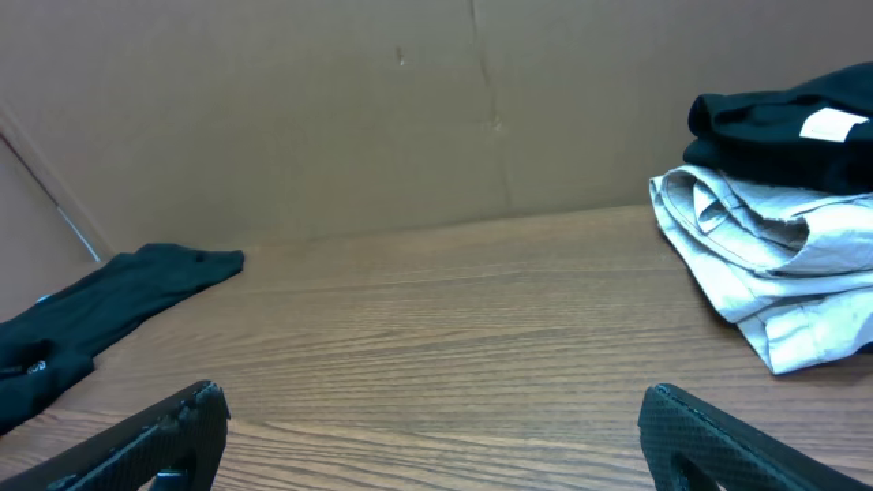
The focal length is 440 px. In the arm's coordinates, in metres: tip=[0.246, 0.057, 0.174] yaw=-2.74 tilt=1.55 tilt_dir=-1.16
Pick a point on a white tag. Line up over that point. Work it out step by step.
White tag: pixel (828, 123)
Spot straight below the gripper: below the picture
Error right in the picture ≈ 0.264 m
Error up in the picture ≈ 0.235 m
Picture right, in the arm's axes = (cos(yaw), sin(yaw)) = (cos(-2.74), sin(-2.74)) = (-0.920, -0.391)
Picture up, in the arm's axes = (-sin(yaw), cos(yaw)) = (0.391, -0.920)
Move = error right × picture right + error up × picture up = 0.264 × (-0.920, -0.391) + 0.235 × (0.391, -0.920) = (-0.151, -0.319) m
Target = tip + move = (0.246, 0.057) + (-0.151, -0.319) = (0.095, -0.262) m
Distance to move = √((-0.151)² + (-0.319)²) = 0.353 m
Lined up before moving (within 0.02 m)? 0.353 ≥ 0.02, so no
